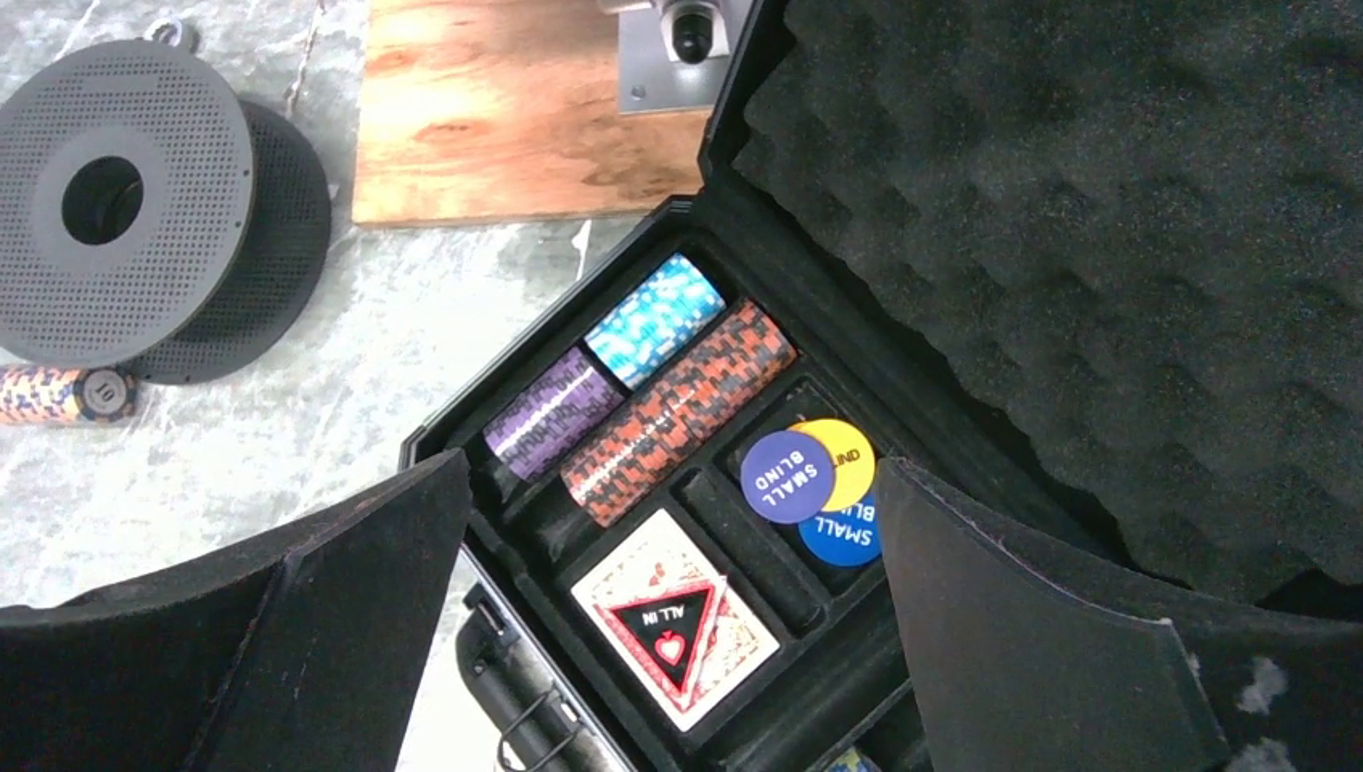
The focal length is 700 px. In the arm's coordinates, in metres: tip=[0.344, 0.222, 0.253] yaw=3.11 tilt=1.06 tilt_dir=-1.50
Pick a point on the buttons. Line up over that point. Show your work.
Buttons: pixel (791, 475)
Spot straight below the gripper: (762, 493)
Gap right in the image: about 0.015 m
Gap up in the image: about 0.009 m
Image right, in the arm's axes = (cos(yaw), sin(yaw)) = (cos(3.11), sin(3.11)) = (-1.000, 0.032)
Image up, in the arm's axes = (-sin(yaw), cos(yaw)) = (-0.032, -1.000)
Move = gap right * image right + gap up * image up = 0.015 * (-1.000, 0.032) + 0.009 * (-0.032, -1.000) = (-0.015, -0.009) m
Goal = tip + move = (0.344, 0.222) + (-0.015, -0.009) = (0.329, 0.213) m
Distance to move = sqrt((-0.015)^2 + (-0.009)^2) = 0.017 m
Lined up before the move (within 0.02 m)? 0.017 < 0.02, so yes
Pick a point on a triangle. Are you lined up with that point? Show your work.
Triangle: pixel (674, 621)
Spot straight below the gripper: (762, 493)
Gap right in the image: about -0.044 m
Gap up in the image: about -0.062 m
Image right, in the arm's axes = (cos(yaw), sin(yaw)) = (cos(3.11), sin(3.11)) = (-1.000, 0.032)
Image up, in the arm's axes = (-sin(yaw), cos(yaw)) = (-0.032, -1.000)
Move = gap right * image right + gap up * image up = -0.044 * (-1.000, 0.032) + (-0.062) * (-0.032, -1.000) = (0.046, 0.061) m
Goal = tip + move = (0.344, 0.222) + (0.046, 0.061) = (0.390, 0.283) m
Distance to move = sqrt(0.046^2 + 0.061^2) = 0.076 m
Lined up (within 0.02 m)? 0.076 >= 0.02, so no
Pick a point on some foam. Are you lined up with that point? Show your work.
Foam: pixel (1093, 209)
Spot straight below the gripper: (762, 493)
Gap right in the image: about 0.128 m
Gap up in the image: about 0.094 m
Image right, in the arm's axes = (cos(yaw), sin(yaw)) = (cos(3.11), sin(3.11)) = (-1.000, 0.032)
Image up, in the arm's axes = (-sin(yaw), cos(yaw)) = (-0.032, -1.000)
Move = gap right * image right + gap up * image up = 0.128 * (-1.000, 0.032) + 0.094 * (-0.032, -1.000) = (-0.131, -0.090) m
Goal = tip + move = (0.344, 0.222) + (-0.131, -0.090) = (0.213, 0.132) m
Distance to move = sqrt((-0.131)^2 + (-0.090)^2) = 0.159 m
Lined up (within 0.02 m)? 0.159 >= 0.02, so no
